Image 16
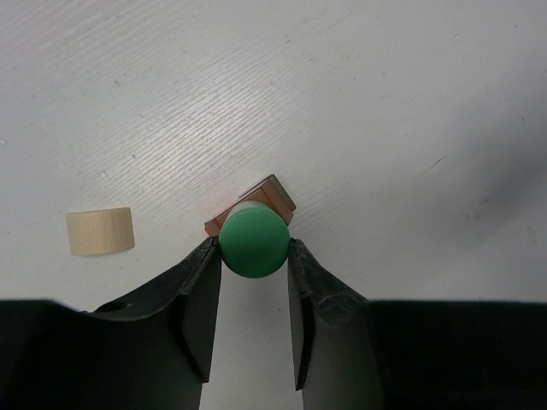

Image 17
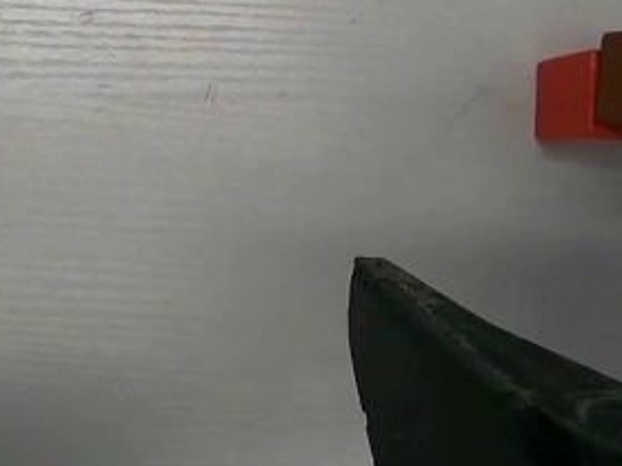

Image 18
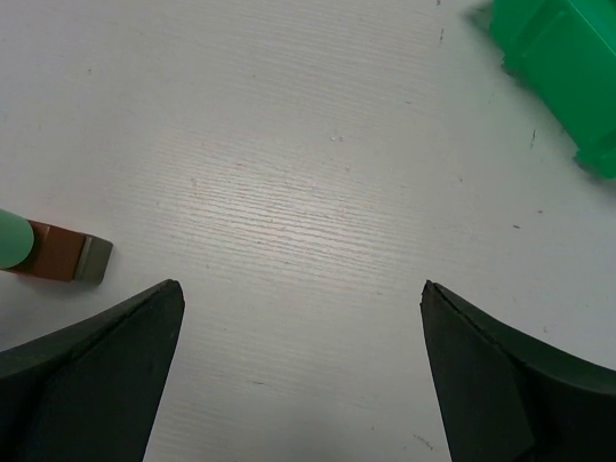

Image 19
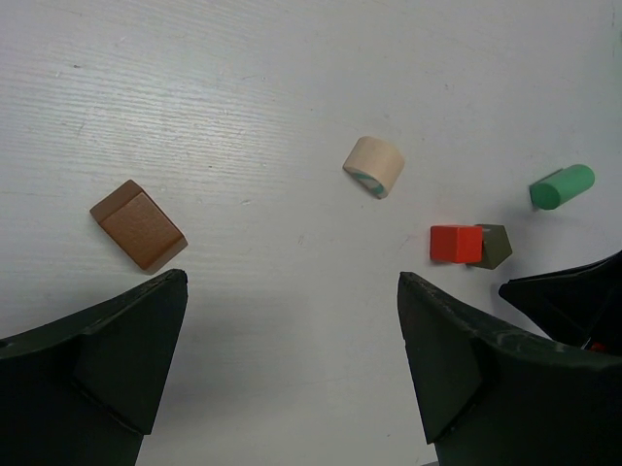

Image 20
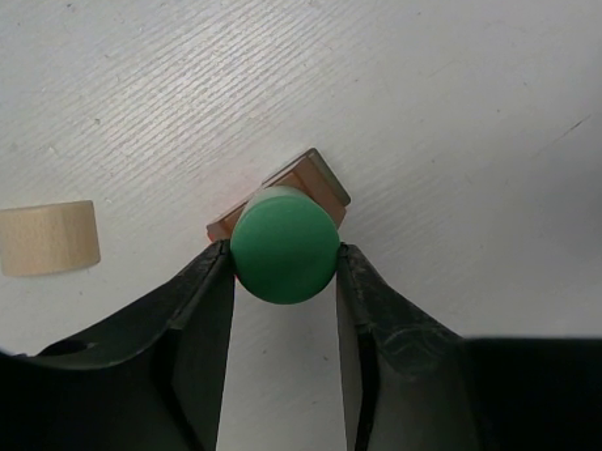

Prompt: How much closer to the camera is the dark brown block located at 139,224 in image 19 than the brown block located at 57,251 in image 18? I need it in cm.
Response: 4.8 centimeters

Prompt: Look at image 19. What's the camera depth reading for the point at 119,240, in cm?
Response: Approximately 20.7 centimeters

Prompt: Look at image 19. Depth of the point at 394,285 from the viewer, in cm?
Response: Approximately 31.8 centimeters

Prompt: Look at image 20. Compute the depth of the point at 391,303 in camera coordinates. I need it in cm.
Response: Approximately 9.7 centimeters

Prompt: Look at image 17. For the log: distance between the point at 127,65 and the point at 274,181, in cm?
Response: Approximately 6.5 centimeters

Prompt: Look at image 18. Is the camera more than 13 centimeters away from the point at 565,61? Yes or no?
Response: Yes

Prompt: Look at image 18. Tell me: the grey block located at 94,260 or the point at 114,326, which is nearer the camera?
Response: The point at 114,326

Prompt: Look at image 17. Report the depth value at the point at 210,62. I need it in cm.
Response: Approximately 29.7 centimeters

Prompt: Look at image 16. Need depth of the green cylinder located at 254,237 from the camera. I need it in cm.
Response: Approximately 13.6 centimeters

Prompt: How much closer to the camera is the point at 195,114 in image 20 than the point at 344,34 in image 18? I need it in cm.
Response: 9.8 centimeters

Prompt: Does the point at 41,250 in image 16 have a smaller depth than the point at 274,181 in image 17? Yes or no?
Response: Yes

